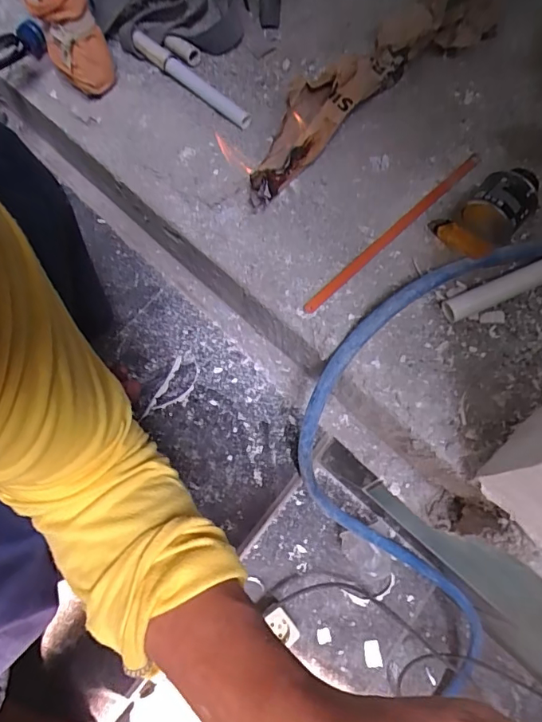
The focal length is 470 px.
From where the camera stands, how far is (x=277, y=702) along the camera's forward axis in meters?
0.21

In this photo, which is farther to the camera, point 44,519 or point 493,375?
point 493,375

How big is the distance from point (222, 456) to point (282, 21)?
0.64 meters

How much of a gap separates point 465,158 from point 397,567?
2.022ft

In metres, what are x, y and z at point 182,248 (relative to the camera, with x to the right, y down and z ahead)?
(-0.121, -0.154, 0.637)

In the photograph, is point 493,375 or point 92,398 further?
point 493,375

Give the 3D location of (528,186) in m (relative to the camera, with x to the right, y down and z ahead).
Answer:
(0.274, -0.186, 0.496)

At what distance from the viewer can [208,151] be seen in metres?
0.59

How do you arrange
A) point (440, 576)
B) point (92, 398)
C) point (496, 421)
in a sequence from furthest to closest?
1. point (440, 576)
2. point (496, 421)
3. point (92, 398)

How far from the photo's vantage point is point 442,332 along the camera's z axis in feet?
1.69

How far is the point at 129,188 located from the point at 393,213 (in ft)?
1.12

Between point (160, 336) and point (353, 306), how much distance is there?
0.961 ft

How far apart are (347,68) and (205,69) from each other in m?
0.22

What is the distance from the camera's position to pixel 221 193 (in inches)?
22.85

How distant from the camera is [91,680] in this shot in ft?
1.78

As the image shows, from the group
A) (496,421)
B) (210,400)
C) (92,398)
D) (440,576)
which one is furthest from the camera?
(440,576)

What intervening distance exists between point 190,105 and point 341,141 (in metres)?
0.21

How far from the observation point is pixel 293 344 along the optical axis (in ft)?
1.91

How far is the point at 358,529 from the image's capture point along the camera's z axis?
704 millimetres

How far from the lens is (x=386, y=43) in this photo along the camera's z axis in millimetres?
624

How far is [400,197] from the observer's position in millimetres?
570

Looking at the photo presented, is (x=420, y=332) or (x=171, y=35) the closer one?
(x=420, y=332)

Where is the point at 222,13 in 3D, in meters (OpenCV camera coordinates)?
(-0.072, -0.518, 0.695)
